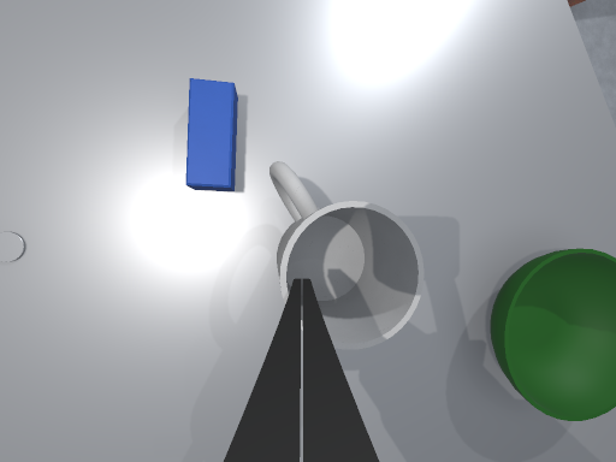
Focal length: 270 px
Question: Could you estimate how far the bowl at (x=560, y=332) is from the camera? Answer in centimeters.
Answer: Its depth is about 23.7 centimeters.

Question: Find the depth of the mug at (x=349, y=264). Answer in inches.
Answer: I'd say 8.3 inches.

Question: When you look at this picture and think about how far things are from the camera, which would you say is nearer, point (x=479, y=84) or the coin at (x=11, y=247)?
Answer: The coin at (x=11, y=247) is closest.

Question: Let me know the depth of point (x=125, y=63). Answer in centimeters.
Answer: About 19.3 centimeters from the camera.

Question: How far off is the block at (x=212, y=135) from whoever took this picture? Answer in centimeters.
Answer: 17.9 centimeters.

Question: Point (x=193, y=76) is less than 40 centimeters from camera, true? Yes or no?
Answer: yes

